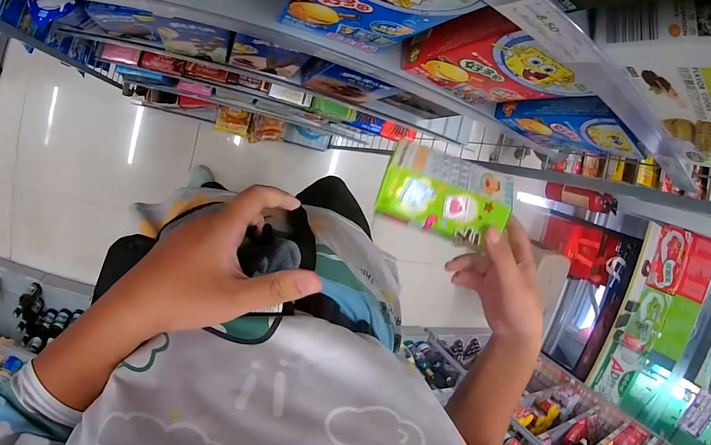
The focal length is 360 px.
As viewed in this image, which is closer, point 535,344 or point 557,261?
point 535,344

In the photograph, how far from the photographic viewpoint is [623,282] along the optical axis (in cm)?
179.2

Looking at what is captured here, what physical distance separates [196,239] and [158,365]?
0.106 meters

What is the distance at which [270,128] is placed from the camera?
1.104 m

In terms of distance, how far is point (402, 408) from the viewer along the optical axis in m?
0.245

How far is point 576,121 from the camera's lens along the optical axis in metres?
0.269

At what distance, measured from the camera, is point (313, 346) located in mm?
269

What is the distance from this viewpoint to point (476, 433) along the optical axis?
0.354 meters

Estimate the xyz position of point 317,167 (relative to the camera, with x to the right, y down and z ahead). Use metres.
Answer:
(-0.166, -0.240, 1.544)

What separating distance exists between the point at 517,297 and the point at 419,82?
235 mm

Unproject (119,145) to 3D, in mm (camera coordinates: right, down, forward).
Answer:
(-1632, -502, 2037)

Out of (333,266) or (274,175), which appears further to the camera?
(274,175)

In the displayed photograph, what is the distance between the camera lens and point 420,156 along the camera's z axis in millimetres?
355

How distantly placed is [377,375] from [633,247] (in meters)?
2.250

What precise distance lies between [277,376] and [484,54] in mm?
278

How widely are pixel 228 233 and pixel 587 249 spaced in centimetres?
229.8

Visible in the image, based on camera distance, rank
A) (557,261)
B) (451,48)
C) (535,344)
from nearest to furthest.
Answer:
1. (451,48)
2. (535,344)
3. (557,261)

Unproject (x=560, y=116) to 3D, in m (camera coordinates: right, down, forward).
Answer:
(0.191, -0.094, 0.281)

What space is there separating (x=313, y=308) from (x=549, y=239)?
7.559ft

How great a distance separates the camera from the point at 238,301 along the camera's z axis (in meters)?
0.231

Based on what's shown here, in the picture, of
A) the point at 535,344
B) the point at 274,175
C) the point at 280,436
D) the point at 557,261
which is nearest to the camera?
the point at 280,436

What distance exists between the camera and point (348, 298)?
356 mm

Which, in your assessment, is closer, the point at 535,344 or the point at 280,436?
the point at 280,436
